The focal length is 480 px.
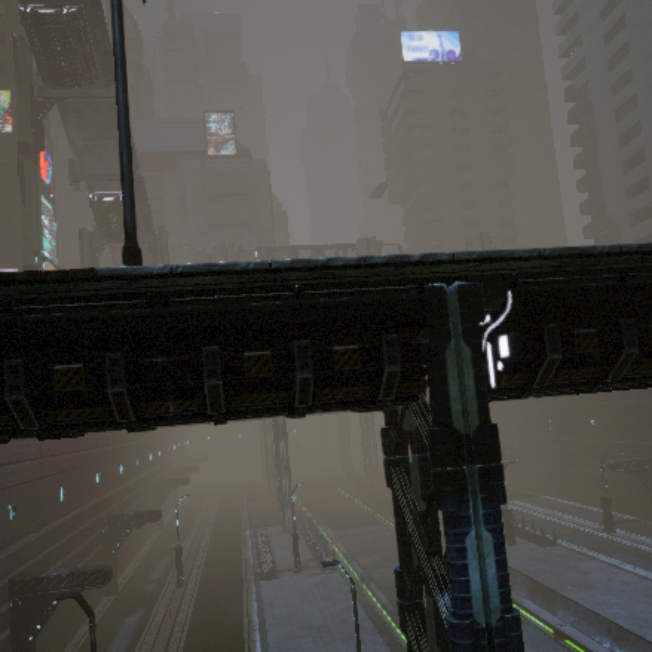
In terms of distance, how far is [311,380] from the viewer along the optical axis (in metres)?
6.98

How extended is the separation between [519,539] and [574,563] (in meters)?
5.72

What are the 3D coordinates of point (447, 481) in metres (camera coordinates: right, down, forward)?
(1.90, 2.50, 7.41)

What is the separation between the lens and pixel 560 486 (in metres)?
46.2

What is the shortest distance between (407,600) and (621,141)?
2502 inches

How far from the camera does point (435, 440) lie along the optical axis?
7571 millimetres

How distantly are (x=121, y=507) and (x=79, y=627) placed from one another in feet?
34.3

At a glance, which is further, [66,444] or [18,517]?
[66,444]

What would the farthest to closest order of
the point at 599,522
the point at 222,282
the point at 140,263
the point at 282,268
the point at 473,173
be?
the point at 473,173, the point at 599,522, the point at 140,263, the point at 222,282, the point at 282,268

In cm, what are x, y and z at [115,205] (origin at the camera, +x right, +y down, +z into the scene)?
(-1898, -1048, 4278)

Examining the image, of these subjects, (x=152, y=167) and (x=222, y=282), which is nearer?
(x=222, y=282)

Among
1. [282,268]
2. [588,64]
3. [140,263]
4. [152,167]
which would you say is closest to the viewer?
[282,268]

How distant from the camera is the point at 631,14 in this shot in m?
57.0

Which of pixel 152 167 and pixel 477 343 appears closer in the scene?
pixel 477 343

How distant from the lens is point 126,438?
36.4 metres

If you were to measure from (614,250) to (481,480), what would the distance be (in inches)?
152

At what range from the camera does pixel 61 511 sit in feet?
72.9

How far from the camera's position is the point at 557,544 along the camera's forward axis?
1254 inches

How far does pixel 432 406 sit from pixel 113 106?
39.8m

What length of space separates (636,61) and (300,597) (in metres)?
62.7

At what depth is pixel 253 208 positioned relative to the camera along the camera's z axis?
70.3 m

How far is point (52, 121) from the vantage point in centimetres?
8055

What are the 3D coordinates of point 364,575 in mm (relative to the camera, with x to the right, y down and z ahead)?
(2415, 16048, 28921)
